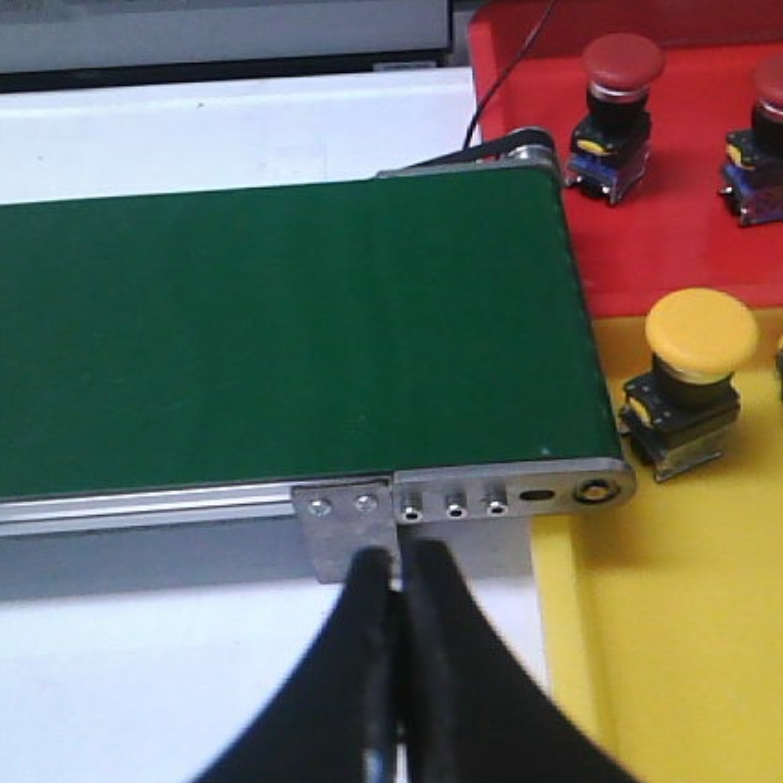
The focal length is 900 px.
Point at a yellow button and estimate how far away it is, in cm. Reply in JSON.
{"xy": [703, 329], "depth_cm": 31.6}
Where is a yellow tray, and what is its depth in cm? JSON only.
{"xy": [767, 629], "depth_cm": 32.6}
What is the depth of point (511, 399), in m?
0.31
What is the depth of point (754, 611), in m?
0.33
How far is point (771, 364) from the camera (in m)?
0.39
